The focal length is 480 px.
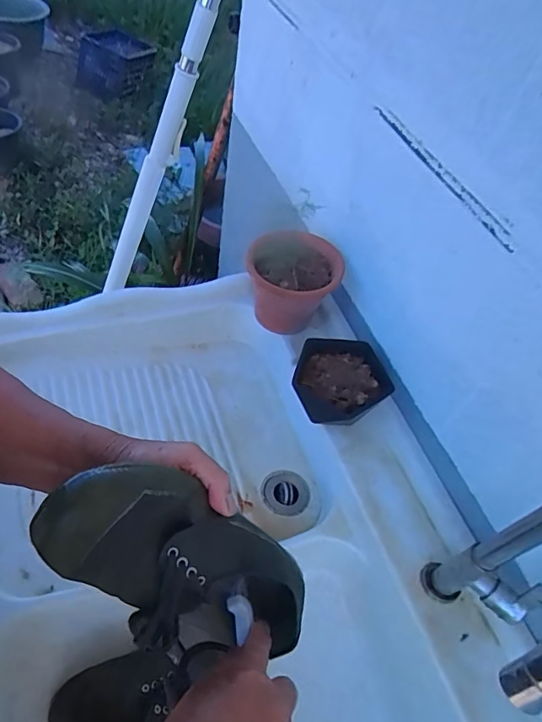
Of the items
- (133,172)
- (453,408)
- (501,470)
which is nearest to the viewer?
(501,470)

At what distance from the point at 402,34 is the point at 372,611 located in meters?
0.652

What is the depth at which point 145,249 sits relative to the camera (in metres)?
1.320

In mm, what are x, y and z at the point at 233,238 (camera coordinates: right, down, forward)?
(-108, -306, 1273)

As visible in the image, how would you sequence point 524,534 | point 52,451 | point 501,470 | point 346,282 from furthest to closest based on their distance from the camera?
point 346,282 > point 501,470 > point 524,534 > point 52,451

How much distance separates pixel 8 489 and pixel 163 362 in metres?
0.299

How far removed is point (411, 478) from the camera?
2.021 feet

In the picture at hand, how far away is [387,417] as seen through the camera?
64.8 centimetres

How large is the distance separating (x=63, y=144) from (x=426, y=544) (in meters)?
2.684

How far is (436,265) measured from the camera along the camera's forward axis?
1.858 ft

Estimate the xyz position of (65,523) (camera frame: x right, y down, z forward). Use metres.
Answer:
(-0.136, 0.107, 0.292)

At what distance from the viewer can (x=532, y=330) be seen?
458 millimetres

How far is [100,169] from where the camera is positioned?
2.420m

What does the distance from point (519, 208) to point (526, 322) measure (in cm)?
9.5

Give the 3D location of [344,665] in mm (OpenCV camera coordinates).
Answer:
(91, 401, 619)

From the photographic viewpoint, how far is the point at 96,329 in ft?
2.337

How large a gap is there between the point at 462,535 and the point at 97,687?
17.61 inches

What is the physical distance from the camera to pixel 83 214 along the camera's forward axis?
6.898 feet

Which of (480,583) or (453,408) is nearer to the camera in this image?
(480,583)

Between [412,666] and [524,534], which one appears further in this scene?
[412,666]

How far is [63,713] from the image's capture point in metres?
0.483

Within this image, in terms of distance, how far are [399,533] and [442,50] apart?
50.2 cm

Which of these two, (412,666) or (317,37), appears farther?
(317,37)
